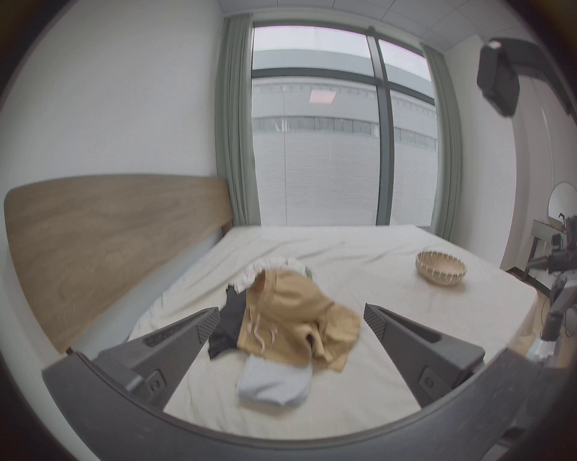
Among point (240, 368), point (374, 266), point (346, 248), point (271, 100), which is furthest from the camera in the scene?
point (271, 100)

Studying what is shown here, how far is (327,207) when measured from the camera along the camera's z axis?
158.1cm

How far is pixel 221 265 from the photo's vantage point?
758mm

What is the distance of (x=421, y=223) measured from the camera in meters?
1.524

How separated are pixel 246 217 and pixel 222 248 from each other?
1.949ft

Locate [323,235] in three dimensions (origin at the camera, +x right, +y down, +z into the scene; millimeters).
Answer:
(283, 40, 1204)

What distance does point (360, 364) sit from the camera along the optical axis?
289 millimetres

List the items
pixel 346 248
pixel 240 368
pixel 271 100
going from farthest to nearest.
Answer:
1. pixel 271 100
2. pixel 346 248
3. pixel 240 368

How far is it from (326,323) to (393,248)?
0.821 metres

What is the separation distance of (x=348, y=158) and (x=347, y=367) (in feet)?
5.462

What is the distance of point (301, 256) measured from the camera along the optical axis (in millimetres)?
862

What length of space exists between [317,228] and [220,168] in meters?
1.079

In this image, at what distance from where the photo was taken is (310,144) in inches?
55.88

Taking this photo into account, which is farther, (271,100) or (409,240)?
(271,100)

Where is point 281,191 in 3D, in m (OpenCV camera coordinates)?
(-0.064, -0.400, 1.539)

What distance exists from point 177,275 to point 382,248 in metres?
1.232

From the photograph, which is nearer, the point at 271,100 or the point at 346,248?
the point at 346,248

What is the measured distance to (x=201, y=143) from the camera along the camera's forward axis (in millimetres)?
1017

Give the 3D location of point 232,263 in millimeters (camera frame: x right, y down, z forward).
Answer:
(-293, 174, 785)

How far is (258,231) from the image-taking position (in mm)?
1308

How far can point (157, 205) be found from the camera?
0.548 meters

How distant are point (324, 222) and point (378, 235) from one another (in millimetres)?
583

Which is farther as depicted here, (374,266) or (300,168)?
(300,168)
